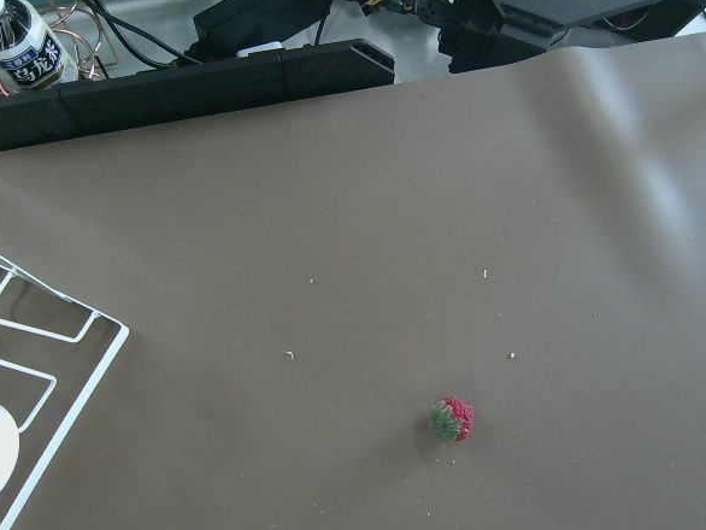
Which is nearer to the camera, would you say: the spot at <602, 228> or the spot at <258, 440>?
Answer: Between the spot at <258, 440> and the spot at <602, 228>, the nearer to the camera turns out to be the spot at <258, 440>.
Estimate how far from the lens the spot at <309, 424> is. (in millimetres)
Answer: The spot at <309, 424> is at a depth of 425 mm.
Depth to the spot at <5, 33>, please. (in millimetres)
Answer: The spot at <5, 33> is at a depth of 436 mm.
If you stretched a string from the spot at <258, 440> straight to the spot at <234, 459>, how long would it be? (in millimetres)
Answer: A straight line from the spot at <258, 440> to the spot at <234, 459> would be 22 mm long.
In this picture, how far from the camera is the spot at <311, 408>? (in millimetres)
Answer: Relative to the camera, the spot at <311, 408> sits at a depth of 430 mm.
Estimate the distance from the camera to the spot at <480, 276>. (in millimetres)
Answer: In this image, the depth of the spot at <480, 276> is roughly 473 mm.
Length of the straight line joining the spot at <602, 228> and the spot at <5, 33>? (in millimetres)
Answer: The Euclidean distance from the spot at <602, 228> to the spot at <5, 33> measures 515 mm.
